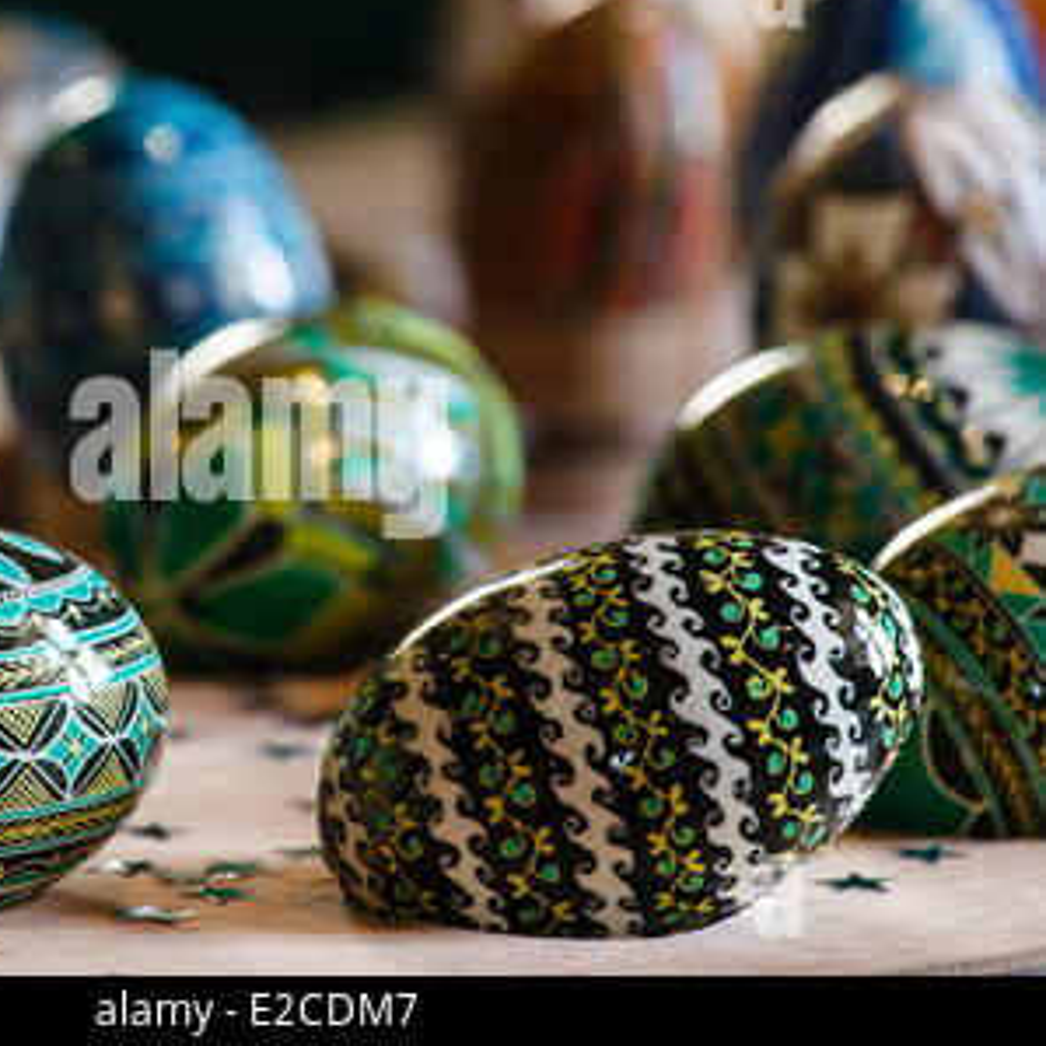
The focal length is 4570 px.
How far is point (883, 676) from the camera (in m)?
0.408
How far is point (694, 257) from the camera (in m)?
0.723
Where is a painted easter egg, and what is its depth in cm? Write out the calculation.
Position in the image: (620, 736)
Opposite edges: (327, 834), (914, 638)
Size in pixels = sqrt((914 - 327)^2 + (834 - 638)^2) = 619 px
Actual size ≈ 5.5 cm
Depth = focal length * actual size / size in pixels = 4570 * 5.5 / 619 = 40.6 cm
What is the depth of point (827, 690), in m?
0.404
